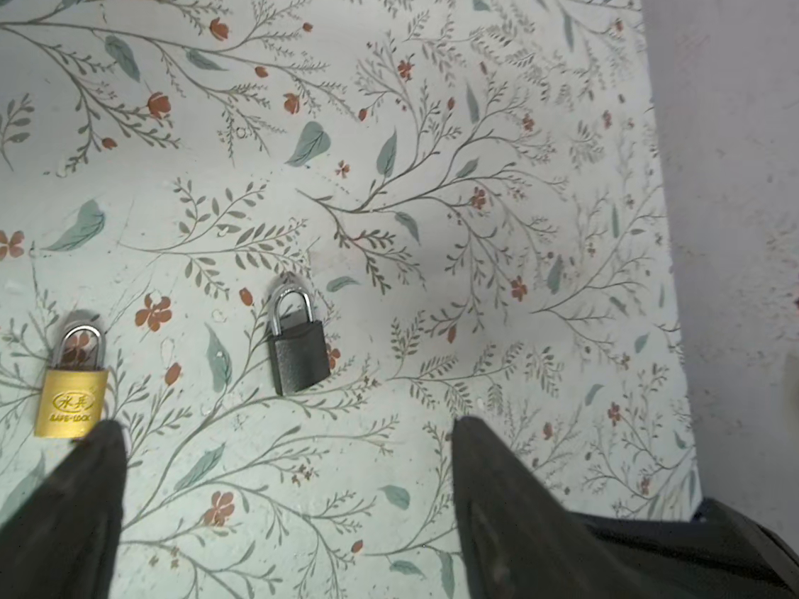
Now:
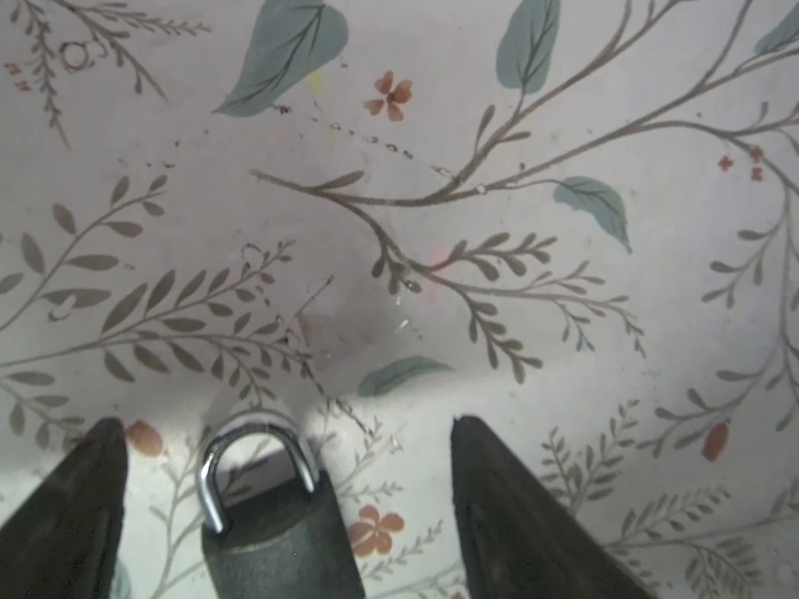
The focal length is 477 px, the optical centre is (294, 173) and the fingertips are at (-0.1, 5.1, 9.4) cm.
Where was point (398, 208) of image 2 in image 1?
[343, 213]
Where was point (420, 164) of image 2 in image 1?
[351, 197]
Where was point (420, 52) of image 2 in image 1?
[353, 155]
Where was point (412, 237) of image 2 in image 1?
[348, 225]
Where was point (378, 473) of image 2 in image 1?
[331, 328]
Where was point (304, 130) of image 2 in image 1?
[314, 176]
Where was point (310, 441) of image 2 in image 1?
[310, 305]
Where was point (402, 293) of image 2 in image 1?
[343, 248]
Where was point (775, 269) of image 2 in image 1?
[467, 261]
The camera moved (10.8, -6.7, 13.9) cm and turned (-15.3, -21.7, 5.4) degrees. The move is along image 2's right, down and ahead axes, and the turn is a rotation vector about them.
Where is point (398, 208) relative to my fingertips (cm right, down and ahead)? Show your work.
Same point in image 1: (343, 213)
Lens distortion: small
With the camera's turn undone = (343, 213) rotated by (15.3, 21.7, -5.4) degrees = (544, 65)
Parallax in x = 544 − 398 = 146 px
Pixels from centre = 544 − 294 = 250 px
Depth = (focal length × move right − pixels from centre × move ahead) / parallax = (477 × 10.8 − 250 × 13.9) / 146 = (5151.6 − 3475) / 146 = 1676.6 / 146 = 11.5 cm
Right of the camera = (x − centre x) × depth / focal length = (398 − 294) × 11.5 / 477 = 2.5 cm
Down from the camera = (y − centre y) × depth / focal length = (208 − 173) × 11.5 / 477 = 0.8 cm
From the fingertips = (right, down, depth) − fingertips = (2.5, 0.8, 11.5) − (-0.1, 5.1, 9.4) = (2.6, -4.3, 2.1) cm
Is that point where the fingertips would close? no
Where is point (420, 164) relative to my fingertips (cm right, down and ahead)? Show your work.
Same point in image 1: (351, 197)
Lens distortion: small
With the camera's turn undone = (351, 197) rotated by (15.3, 21.7, -5.4) degrees = (554, 45)
Parallax in x = 554 − 420 = 134 px
Pixels from centre = 554 − 294 = 260 px
Depth = (focal length × move right − pixels from centre × move ahead) / parallax = (477 × 10.8 − 260 × 13.9) / 134 = (5151.6 − 3614) / 134 = 1537.6 / 134 = 11.5 cm
Right of the camera = (x − centre x) × depth / focal length = (420 − 294) × 11.5 / 477 = 3.0 cm
Down from the camera = (y − centre y) × depth / focal length = (164 − 173) × 11.5 / 477 = -0.2 cm
From the fingertips = (right, down, depth) − fingertips = (3.0, -0.2, 11.5) − (-0.1, 5.1, 9.4) = (3.1, -5.3, 2.1) cm
Is that point where the fingertips would close? no
